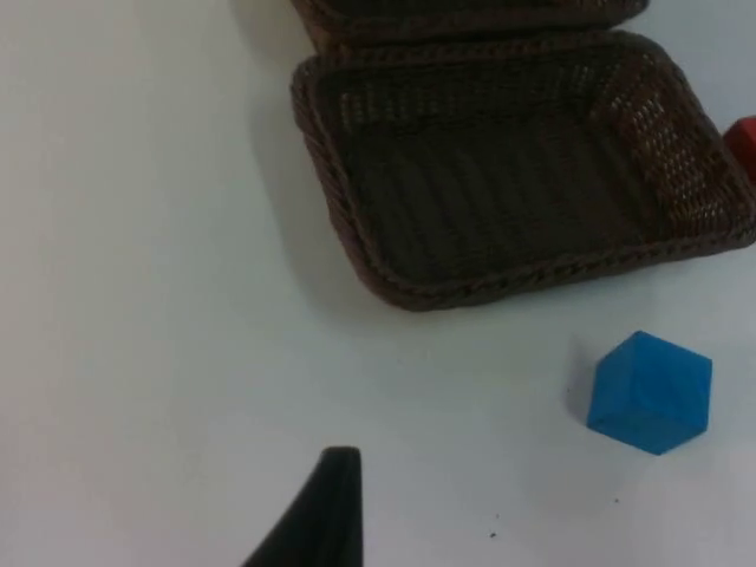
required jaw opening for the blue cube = 0.071 metres.
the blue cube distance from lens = 0.413 metres.
